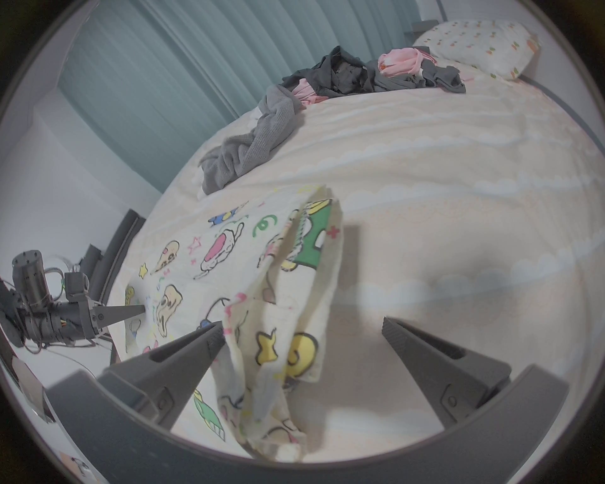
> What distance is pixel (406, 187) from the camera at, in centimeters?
11.9 centimeters
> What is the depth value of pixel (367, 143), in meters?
0.169 meters
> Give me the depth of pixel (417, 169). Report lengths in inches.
4.9 inches
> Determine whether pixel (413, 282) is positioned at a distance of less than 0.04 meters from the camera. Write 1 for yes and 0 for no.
0
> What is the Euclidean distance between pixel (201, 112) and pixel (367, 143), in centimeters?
162.3 centimeters
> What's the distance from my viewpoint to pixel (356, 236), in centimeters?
12.3 centimeters
